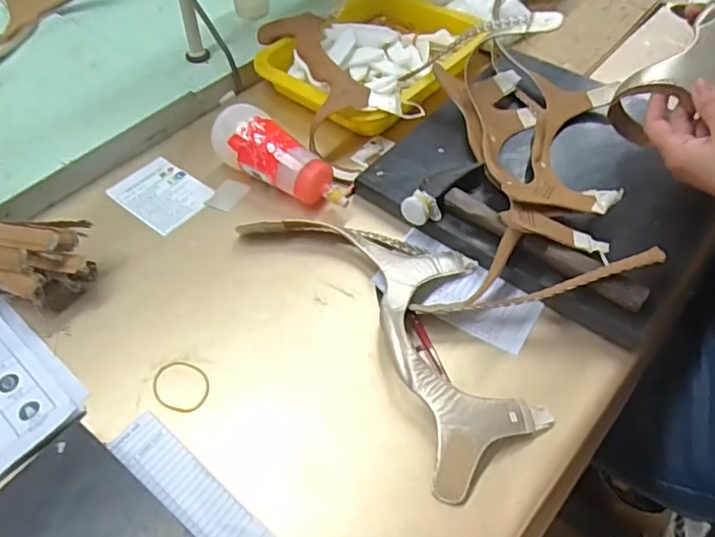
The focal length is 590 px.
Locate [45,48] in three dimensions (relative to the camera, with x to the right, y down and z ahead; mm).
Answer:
(-389, -274, 732)

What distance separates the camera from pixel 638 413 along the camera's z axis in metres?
0.59

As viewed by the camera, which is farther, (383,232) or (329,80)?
(329,80)

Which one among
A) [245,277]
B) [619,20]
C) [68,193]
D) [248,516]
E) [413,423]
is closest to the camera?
[248,516]

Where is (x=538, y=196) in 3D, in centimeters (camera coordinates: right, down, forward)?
(16.3, -6.5, 52.8)

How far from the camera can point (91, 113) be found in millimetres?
643

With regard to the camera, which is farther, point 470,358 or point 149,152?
point 149,152

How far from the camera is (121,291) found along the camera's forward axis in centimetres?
53.5

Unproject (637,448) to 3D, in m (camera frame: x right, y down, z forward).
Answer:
(0.281, 0.180, 0.590)

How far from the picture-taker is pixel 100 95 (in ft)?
2.19

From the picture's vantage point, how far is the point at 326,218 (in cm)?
59.5

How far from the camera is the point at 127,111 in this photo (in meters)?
0.64

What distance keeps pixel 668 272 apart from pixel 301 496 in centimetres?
38.5

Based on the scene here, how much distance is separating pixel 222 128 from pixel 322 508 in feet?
1.25

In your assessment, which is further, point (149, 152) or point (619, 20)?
point (619, 20)

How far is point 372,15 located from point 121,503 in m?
0.66

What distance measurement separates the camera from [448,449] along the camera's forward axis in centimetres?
42.2

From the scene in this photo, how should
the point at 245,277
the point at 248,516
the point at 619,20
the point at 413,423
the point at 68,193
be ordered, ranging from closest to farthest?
the point at 248,516, the point at 413,423, the point at 245,277, the point at 68,193, the point at 619,20

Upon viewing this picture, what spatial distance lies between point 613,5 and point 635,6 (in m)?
0.03

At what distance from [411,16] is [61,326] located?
1.885 feet

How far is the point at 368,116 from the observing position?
62.5cm

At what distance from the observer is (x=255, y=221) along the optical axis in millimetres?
576

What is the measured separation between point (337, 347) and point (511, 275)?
16.8 centimetres
